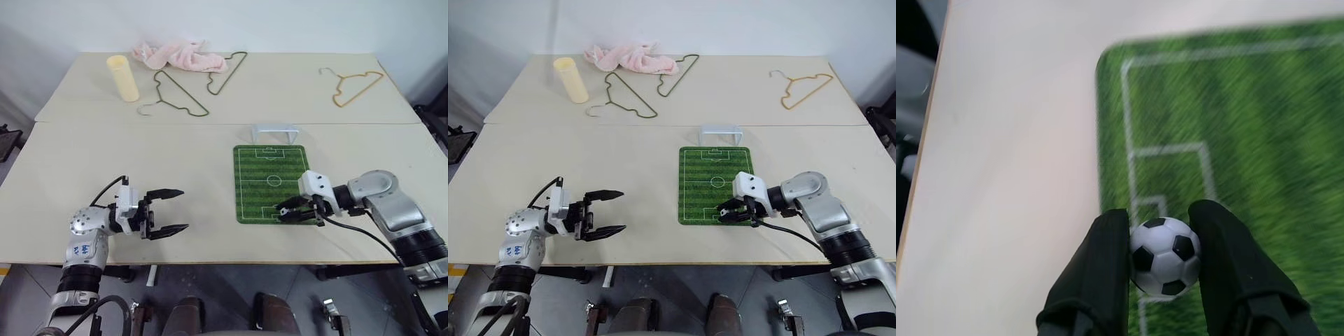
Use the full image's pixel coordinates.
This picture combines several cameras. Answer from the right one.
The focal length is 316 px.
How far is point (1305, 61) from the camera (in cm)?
13.8
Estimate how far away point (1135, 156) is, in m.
0.13
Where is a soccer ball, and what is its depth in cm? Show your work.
Location: (1165, 255)
Opposite edges: (1165, 217), (1165, 299)
Size in the image = 299 - 217 = 82 px
Actual size ≈ 2.2 cm
Distance = focal length × actual size / size in the image = 316 × 2.2 / 82 = 8.5 cm
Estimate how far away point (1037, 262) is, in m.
0.12
